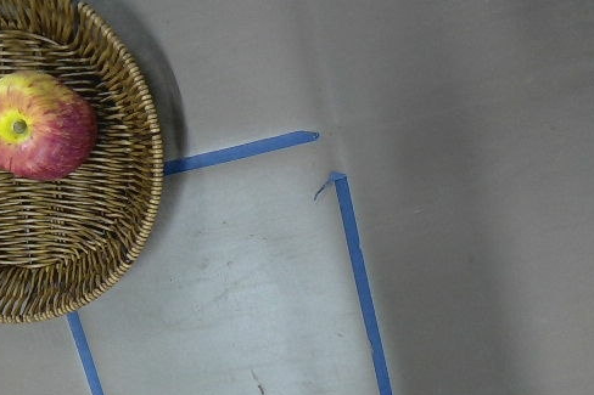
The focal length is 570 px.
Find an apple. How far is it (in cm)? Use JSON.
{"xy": [37, 128], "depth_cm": 36.1}
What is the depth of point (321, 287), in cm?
44.9
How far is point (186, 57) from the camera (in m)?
0.41
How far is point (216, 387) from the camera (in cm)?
47.4
